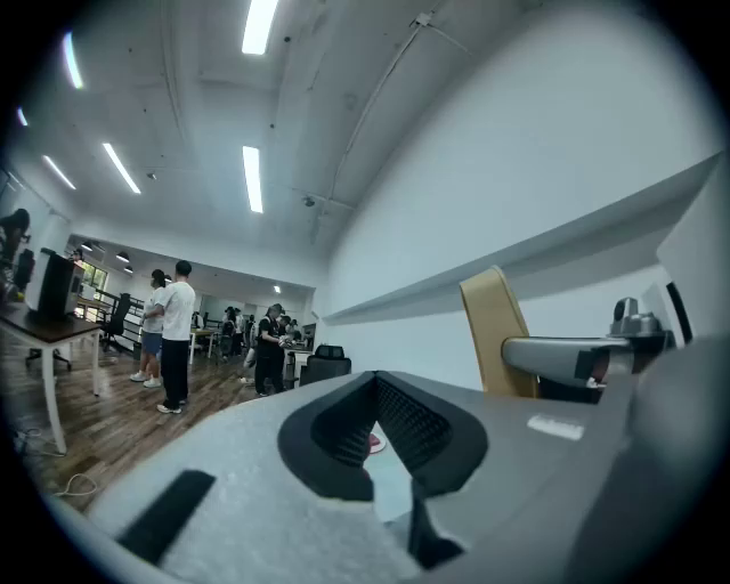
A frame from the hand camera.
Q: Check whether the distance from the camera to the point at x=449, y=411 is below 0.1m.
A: yes
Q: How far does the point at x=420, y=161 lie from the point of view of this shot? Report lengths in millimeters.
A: 1127mm
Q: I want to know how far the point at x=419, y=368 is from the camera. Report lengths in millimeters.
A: 1008mm
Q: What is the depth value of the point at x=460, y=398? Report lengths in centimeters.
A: 6.8cm
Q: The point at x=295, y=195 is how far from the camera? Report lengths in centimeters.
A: 246.2cm
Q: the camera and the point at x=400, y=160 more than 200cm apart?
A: no
